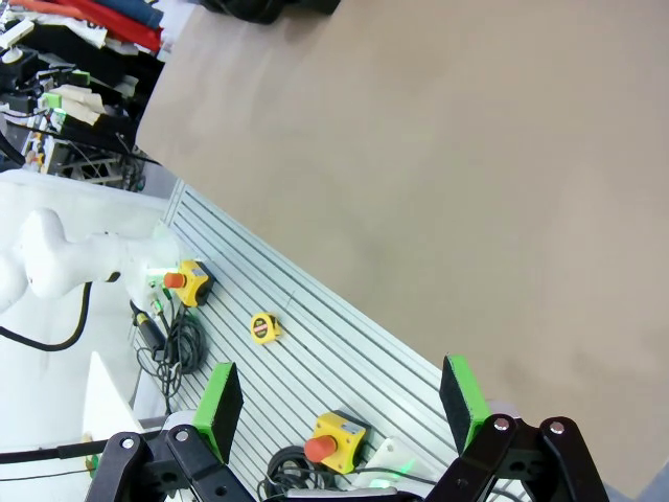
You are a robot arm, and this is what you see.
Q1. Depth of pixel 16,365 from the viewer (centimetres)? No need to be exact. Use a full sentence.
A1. From the lens, pixel 16,365 is about 137 cm away.

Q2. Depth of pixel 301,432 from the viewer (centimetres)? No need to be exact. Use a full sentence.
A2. From the lens, pixel 301,432 is about 66 cm away.

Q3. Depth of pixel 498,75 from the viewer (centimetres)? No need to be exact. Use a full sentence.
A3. From the lens, pixel 498,75 is about 37 cm away.

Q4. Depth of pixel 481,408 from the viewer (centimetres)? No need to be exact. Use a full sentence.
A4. From the lens, pixel 481,408 is about 11 cm away.

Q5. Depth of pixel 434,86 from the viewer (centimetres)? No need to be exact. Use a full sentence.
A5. From the lens, pixel 434,86 is about 42 cm away.

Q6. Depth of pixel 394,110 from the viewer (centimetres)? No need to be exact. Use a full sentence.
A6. From the lens, pixel 394,110 is about 45 cm away.

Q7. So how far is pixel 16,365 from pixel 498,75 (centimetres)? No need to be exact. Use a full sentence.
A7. In the real scene, pixel 16,365 and pixel 498,75 are separated by 218 cm, point to point.

